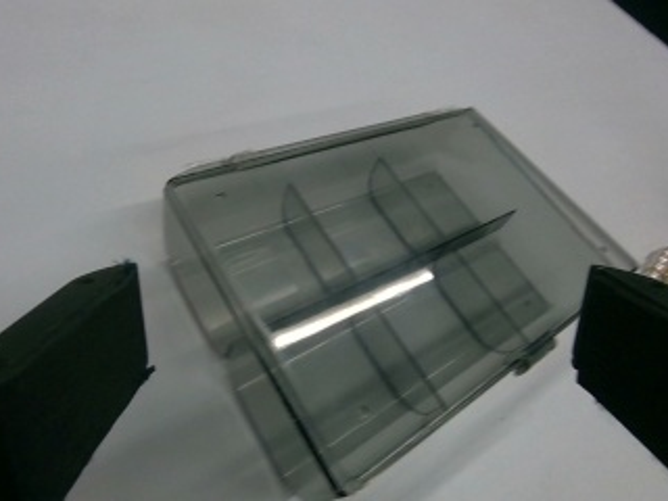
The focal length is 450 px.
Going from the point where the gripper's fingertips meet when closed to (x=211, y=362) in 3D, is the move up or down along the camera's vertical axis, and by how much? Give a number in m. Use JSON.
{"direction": "down", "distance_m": 0.039}

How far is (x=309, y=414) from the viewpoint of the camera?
0.608 ft

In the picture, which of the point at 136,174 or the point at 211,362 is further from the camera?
the point at 136,174

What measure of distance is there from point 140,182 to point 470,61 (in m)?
0.316

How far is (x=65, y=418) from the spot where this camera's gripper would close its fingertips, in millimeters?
69

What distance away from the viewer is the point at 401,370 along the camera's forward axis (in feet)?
0.709

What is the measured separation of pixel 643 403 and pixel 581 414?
18.8 cm

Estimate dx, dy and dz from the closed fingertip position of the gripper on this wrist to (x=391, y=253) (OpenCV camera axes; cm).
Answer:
(2.6, -0.6, 14.1)

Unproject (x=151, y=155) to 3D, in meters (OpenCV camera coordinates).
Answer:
(-0.097, -0.050, 0.237)

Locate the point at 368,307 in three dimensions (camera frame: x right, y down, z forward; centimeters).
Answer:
(1.7, 2.9, 23.0)

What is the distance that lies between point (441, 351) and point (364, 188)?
10.5 centimetres

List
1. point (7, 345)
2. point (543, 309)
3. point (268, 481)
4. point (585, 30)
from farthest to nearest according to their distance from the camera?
point (585, 30) > point (543, 309) > point (268, 481) > point (7, 345)

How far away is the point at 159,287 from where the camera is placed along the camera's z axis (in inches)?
7.82

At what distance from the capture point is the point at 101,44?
0.269 metres

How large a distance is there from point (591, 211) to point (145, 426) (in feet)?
1.077

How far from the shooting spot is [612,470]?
22.4 centimetres

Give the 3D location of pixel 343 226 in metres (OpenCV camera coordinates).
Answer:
(0.005, -0.013, 0.254)

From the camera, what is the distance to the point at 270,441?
17.8 centimetres

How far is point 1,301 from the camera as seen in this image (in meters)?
0.174

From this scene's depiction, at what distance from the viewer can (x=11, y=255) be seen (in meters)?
0.184

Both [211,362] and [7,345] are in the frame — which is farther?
[211,362]

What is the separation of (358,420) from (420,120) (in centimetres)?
15.8

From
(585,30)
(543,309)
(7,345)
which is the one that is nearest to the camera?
(7,345)

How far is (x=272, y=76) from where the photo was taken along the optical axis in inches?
12.07

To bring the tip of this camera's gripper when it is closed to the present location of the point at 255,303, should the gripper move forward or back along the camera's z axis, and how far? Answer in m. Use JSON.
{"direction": "forward", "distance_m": 0.096}

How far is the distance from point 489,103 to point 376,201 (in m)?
0.175

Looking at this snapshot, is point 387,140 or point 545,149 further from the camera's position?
point 545,149
